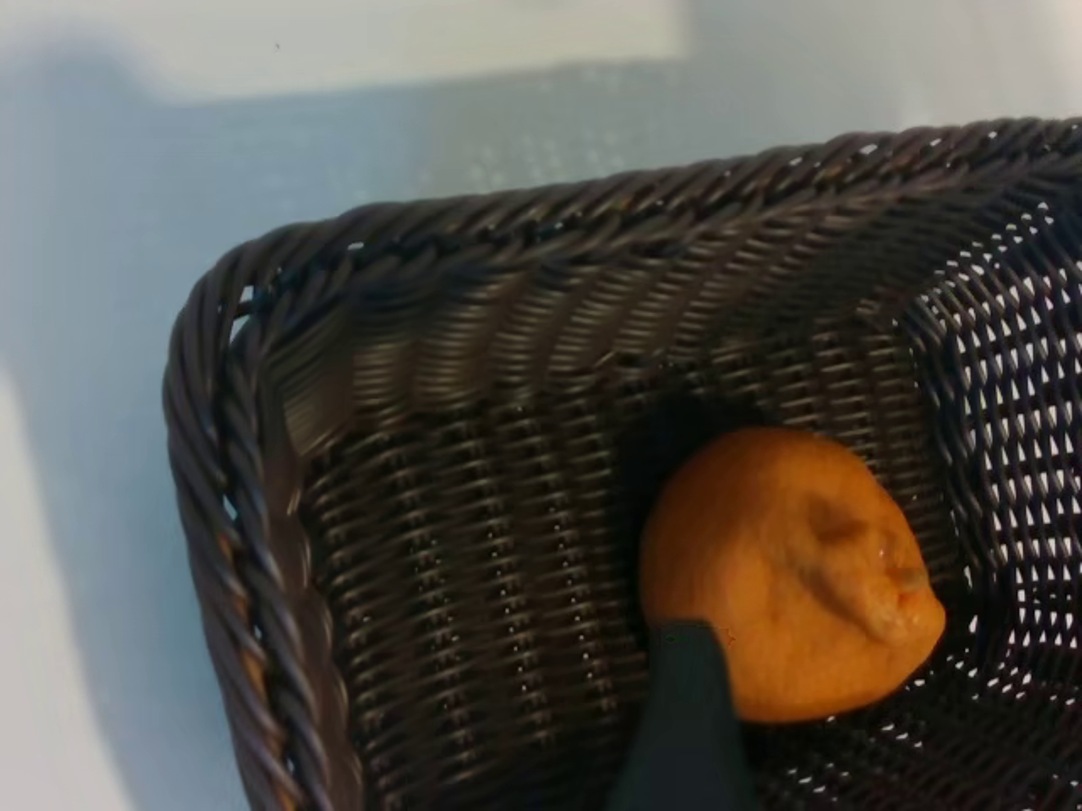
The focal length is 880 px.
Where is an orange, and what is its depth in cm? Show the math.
Pixel: (775, 541)
Endpoints: (683, 467), (895, 687)
Size in the image = √((895 - 683)² + (687 - 467)²) = 306 px
Physical size ≈ 6.8 cm
Distance = focal length · physical size / size in the image = 880 · 6.8 / 306 = 19.6 cm
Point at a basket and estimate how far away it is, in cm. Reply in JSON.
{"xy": [437, 401], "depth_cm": 19.9}
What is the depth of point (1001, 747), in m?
0.225
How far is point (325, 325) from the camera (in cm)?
15.3
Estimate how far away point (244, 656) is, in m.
0.129
